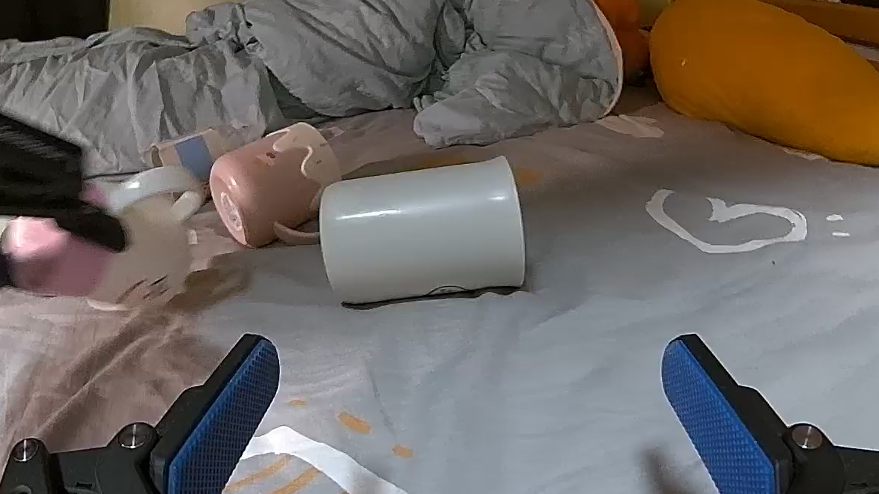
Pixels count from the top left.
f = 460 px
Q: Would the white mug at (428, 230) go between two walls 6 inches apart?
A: Yes
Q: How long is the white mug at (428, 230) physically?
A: I'd guess 4.3 inches.
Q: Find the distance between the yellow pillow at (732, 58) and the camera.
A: Looks like 23.5 inches.
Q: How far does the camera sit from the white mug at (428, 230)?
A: Its depth is about 9.7 inches.
